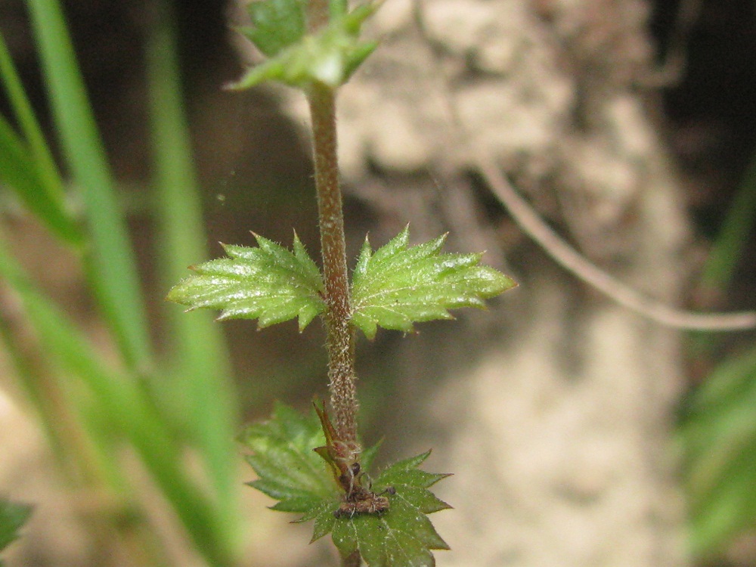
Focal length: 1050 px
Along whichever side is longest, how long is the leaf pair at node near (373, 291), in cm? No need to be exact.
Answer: Looks like 2 cm.
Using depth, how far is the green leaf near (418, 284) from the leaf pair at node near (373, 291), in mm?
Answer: roughly 3 mm
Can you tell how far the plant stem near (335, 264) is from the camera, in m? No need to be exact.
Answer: Looks like 0.06 m.
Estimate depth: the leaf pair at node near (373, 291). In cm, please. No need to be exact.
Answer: I'd say 6 cm.
